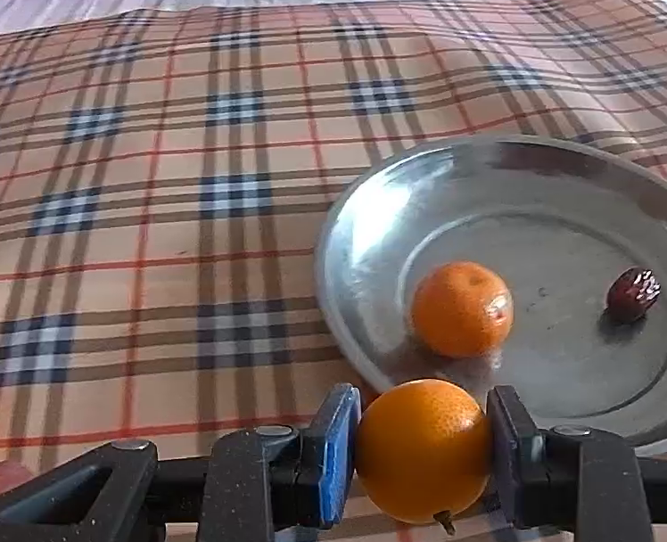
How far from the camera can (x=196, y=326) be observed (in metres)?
0.292

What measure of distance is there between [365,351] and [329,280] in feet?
0.128

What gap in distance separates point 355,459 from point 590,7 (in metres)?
0.590

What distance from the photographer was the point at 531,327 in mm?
294

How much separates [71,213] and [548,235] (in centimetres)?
26.2

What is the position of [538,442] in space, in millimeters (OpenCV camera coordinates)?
(34, 29, 106)

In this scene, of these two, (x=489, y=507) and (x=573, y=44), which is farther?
(x=573, y=44)

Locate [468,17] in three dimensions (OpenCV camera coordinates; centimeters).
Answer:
(11.9, -23.3, 56.9)

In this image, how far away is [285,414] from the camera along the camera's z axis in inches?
10.15

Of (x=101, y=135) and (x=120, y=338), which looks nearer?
(x=120, y=338)

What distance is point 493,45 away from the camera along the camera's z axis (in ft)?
1.646

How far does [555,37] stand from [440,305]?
375 mm

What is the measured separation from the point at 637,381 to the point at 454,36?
337 mm

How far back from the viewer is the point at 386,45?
48.6cm

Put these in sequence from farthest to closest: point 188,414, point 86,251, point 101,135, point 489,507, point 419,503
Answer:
point 101,135 > point 86,251 > point 188,414 > point 489,507 > point 419,503

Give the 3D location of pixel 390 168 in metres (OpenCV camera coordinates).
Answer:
(0.029, -0.053, 0.340)

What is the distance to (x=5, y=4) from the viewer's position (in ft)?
2.215

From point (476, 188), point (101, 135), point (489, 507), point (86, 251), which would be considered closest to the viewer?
point (489, 507)

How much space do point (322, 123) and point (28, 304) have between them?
0.714 feet

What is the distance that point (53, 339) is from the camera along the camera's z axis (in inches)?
11.25

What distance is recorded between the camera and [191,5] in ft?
2.078

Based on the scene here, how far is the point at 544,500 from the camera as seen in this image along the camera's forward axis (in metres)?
0.095

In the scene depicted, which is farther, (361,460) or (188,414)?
(188,414)
